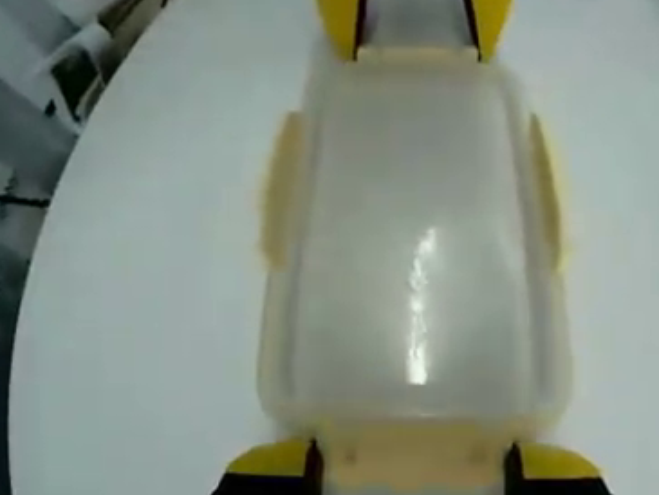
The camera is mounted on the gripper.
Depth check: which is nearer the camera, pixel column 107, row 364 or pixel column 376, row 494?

pixel column 376, row 494

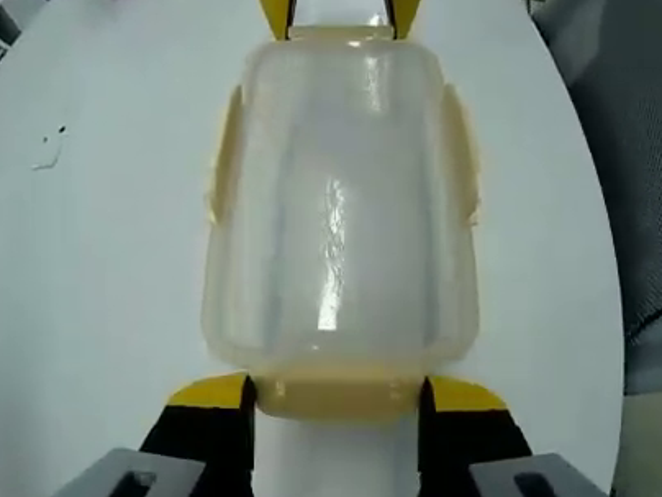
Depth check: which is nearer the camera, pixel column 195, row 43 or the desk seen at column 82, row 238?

desk seen at column 82, row 238

